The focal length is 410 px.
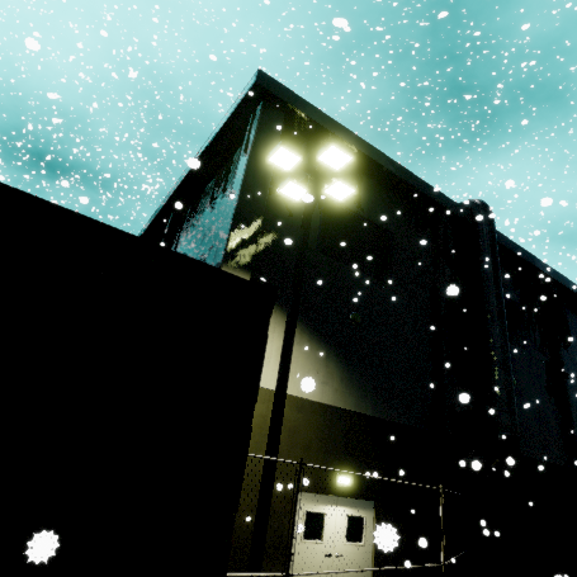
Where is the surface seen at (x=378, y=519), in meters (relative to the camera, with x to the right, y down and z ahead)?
(2.83, 7.12, 13.17)

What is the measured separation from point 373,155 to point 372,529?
44.8 ft

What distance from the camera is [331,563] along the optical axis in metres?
12.0

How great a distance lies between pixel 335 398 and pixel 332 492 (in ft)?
8.75

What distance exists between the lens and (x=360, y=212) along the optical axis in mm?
16784

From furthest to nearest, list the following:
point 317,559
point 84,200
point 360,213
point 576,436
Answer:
1. point 576,436
2. point 360,213
3. point 317,559
4. point 84,200

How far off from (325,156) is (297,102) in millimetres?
6639

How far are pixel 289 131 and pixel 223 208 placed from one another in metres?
4.04

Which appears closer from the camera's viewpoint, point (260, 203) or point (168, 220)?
point (260, 203)

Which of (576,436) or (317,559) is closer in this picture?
(317,559)

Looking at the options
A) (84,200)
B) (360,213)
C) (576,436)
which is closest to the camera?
(84,200)

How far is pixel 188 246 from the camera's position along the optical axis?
18705 millimetres

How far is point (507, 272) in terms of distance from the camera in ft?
73.5

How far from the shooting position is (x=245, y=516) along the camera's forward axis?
1094cm

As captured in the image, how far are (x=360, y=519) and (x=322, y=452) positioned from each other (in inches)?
95.5

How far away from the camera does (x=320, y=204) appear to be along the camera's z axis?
50.8ft

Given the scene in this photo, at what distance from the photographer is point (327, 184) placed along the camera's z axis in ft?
34.9

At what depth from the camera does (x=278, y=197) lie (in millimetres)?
14482

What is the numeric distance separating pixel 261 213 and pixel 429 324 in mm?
8896

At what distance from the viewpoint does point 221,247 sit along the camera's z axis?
1252 centimetres

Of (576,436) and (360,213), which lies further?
(576,436)

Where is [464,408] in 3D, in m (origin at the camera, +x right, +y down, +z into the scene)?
(7.33, 4.89, 16.99)

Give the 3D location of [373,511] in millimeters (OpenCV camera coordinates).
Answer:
(2692, 6931, 13244)
